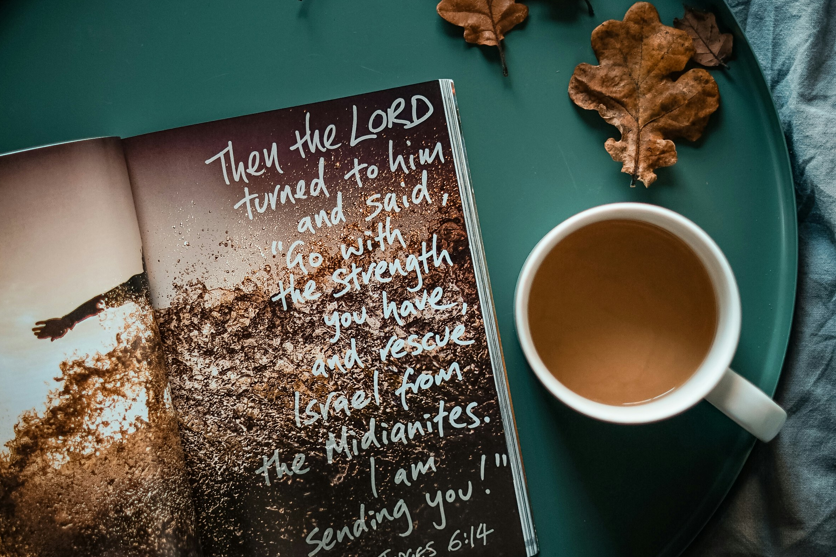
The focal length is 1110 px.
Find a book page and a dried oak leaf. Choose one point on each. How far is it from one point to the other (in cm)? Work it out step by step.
Book page: pixel (332, 348), depth ≈ 46.1 cm
Dried oak leaf: pixel (645, 90), depth ≈ 46.4 cm
Gap across the image ≈ 16.9 cm
Depth gap = 46.4 − 46.1 = 0.3 cm
Straight-line distance = √(gap across the image² + depth gap²) = √(16.9² + 0.3²) = 16.9 cm
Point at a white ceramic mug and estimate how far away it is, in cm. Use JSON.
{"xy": [711, 366], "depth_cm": 43.7}
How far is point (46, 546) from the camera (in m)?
0.44
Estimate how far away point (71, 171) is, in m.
0.44
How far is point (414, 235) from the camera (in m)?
0.46
